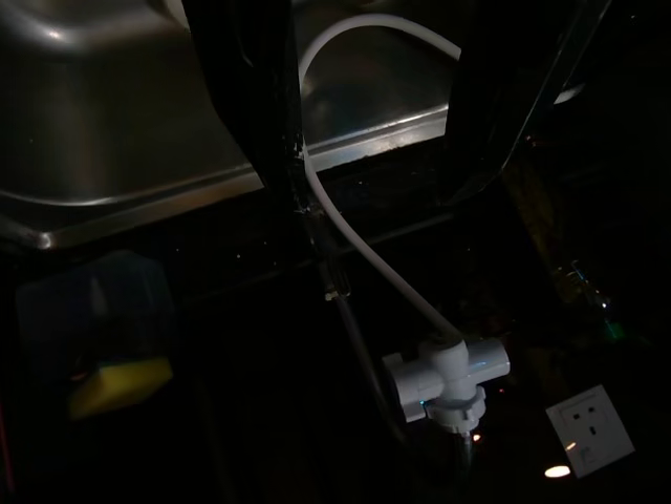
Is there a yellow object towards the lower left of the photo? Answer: Yes, there is.
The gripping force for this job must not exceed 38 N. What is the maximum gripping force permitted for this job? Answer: 38 N
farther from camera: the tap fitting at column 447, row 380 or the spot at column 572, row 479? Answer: spot at column 572, row 479
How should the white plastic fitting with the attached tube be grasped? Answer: By its body, without pulling the tube
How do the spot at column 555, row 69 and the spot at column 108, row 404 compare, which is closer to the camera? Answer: spot at column 555, row 69
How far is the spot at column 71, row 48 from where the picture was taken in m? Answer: 0.400
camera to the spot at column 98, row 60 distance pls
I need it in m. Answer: 0.412
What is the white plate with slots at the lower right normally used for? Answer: It is normally used to supply electricity to appliances through a plug.
